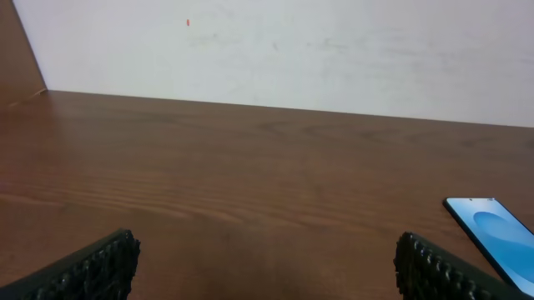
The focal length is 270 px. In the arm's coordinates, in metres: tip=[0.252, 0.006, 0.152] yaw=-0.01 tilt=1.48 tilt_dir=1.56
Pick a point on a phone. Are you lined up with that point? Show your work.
Phone: pixel (492, 233)
Where the gripper would land if it went straight down: below the picture
Error right in the picture ≈ 0.271 m
Error up in the picture ≈ 0.156 m
Picture right, in the arm's axes = (cos(yaw), sin(yaw)) = (cos(-0.01), sin(-0.01)) = (1.000, -0.010)
Picture up, in the arm's axes = (-sin(yaw), cos(yaw)) = (0.010, 1.000)
Move = error right × picture right + error up × picture up = 0.271 × (1.000, -0.010) + 0.156 × (0.010, 1.000) = (0.273, 0.153) m
Target = tip + move = (0.252, 0.006) + (0.273, 0.153) = (0.525, 0.159) m
Length of the move = √(0.273² + 0.153²) = 0.313 m
Lined up (within 0.02 m)? 0.313 ≥ 0.02, so no
